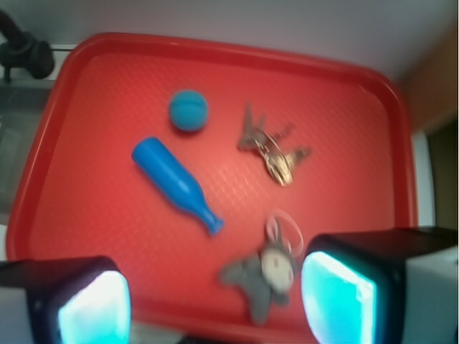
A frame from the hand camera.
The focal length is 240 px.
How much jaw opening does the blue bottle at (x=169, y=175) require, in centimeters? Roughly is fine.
3cm
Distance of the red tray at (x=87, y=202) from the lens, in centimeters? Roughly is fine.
23cm
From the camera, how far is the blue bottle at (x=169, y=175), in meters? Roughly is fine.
0.21m
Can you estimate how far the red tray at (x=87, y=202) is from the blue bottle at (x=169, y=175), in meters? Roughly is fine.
0.09m
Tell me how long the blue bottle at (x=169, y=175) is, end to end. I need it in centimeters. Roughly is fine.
11cm
